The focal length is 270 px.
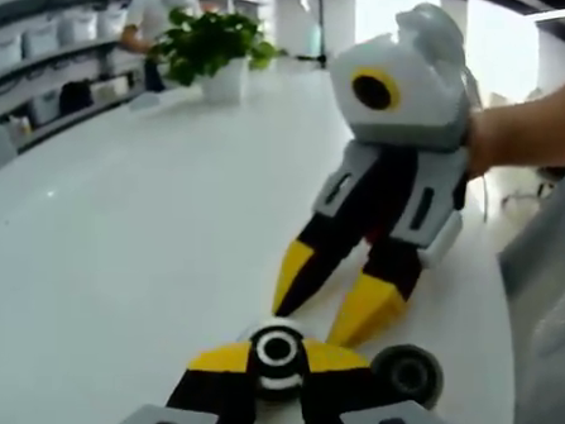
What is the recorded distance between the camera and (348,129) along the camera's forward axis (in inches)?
18.56

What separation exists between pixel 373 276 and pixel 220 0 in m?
3.861

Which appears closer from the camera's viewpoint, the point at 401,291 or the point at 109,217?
the point at 401,291

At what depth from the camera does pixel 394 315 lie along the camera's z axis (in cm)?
12.2

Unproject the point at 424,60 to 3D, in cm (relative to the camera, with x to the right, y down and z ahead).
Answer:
(7.0, -7.4, 10.4)

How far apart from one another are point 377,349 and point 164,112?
2.554 ft

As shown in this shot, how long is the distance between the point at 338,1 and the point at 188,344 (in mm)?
5593

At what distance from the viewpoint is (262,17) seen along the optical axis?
347.8cm

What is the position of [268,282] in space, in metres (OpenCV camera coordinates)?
(-0.009, 0.049, 0.180)

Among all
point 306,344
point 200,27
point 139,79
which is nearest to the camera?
point 306,344

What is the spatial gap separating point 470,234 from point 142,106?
0.982 m

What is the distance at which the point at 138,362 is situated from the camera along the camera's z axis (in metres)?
0.124

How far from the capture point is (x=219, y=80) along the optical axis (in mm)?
678

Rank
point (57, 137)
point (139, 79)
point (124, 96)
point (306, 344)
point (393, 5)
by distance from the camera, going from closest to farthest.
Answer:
point (306, 344), point (57, 137), point (124, 96), point (139, 79), point (393, 5)

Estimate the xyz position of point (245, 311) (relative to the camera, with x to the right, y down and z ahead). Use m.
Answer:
(-0.023, 0.063, 0.160)

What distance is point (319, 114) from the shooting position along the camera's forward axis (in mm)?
568

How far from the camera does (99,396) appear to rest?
99 mm

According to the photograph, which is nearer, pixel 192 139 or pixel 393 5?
pixel 192 139

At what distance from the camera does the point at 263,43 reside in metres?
0.646

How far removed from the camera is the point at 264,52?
2.166ft

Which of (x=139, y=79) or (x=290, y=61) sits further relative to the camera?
(x=139, y=79)

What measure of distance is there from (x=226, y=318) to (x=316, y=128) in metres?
0.396

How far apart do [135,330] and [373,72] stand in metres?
0.203
